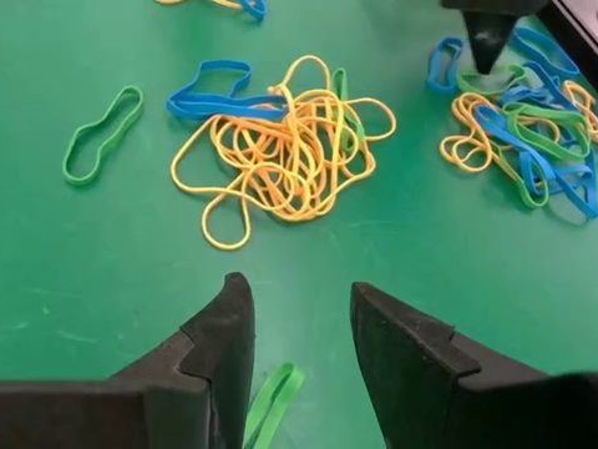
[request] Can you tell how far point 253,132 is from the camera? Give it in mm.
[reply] 262 mm
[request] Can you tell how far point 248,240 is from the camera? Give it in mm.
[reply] 226 mm
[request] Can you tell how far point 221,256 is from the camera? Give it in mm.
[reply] 217 mm
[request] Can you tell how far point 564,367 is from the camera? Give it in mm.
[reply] 238 mm
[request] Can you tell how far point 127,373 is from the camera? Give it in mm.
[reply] 57 mm
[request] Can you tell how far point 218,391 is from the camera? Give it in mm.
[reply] 61 mm
